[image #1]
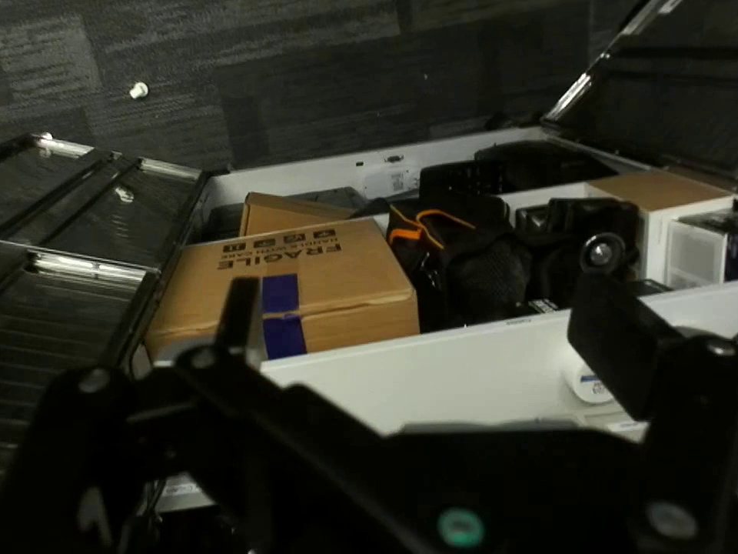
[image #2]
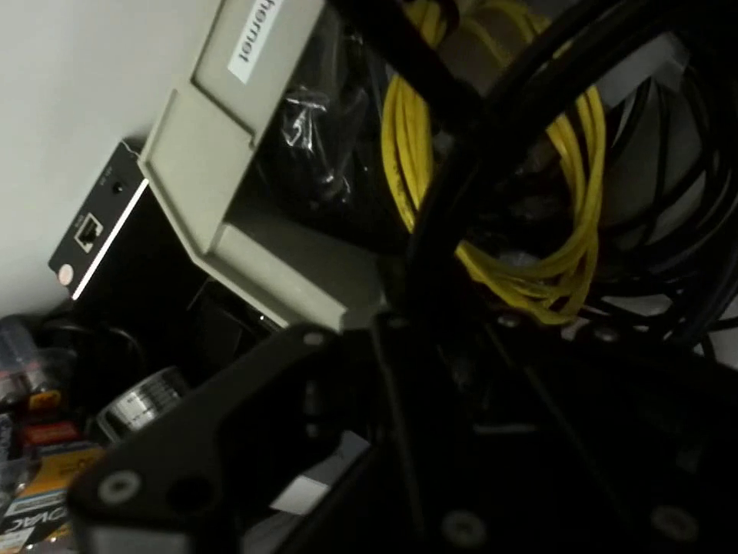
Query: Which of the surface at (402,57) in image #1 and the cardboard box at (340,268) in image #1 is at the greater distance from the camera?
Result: surface at (402,57) in image #1
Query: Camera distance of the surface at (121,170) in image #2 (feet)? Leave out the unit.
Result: 1.0
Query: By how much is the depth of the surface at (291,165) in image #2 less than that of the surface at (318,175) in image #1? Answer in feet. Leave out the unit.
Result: 3.8
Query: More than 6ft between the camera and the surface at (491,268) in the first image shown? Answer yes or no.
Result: No
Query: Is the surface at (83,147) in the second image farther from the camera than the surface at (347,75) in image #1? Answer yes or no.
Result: No
